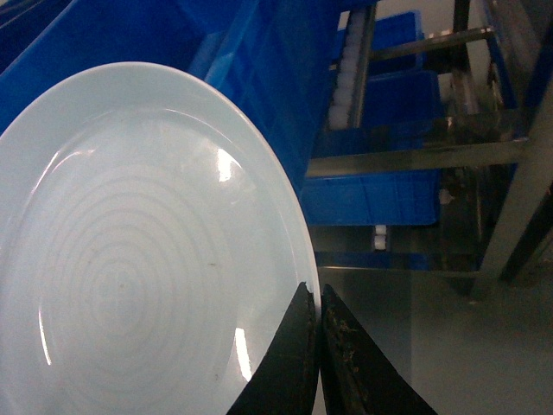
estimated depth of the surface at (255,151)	10.7 cm
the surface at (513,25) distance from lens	42.7 cm
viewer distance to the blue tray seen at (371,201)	76.8 cm
